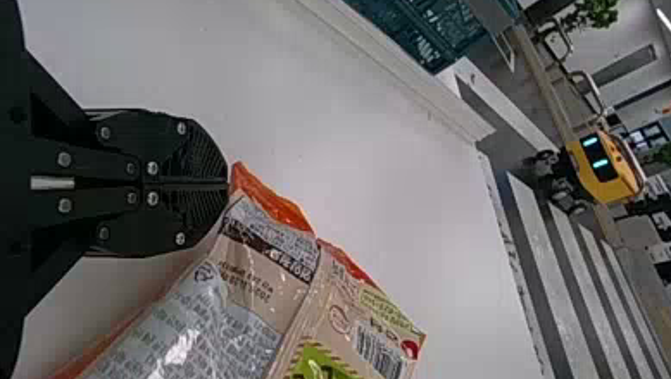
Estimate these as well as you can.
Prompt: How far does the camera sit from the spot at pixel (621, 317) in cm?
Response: Around 402 cm.

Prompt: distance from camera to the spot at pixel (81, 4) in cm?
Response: Around 25 cm.

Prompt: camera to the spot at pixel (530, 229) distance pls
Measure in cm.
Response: Around 305 cm.

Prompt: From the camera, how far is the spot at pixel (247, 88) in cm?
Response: Around 32 cm.

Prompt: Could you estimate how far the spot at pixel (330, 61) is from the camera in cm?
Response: Around 42 cm.

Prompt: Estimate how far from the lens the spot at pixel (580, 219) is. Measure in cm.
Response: Around 457 cm.

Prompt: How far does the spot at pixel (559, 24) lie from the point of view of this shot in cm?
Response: Around 716 cm.

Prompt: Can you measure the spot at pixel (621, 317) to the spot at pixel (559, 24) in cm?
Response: Around 577 cm.

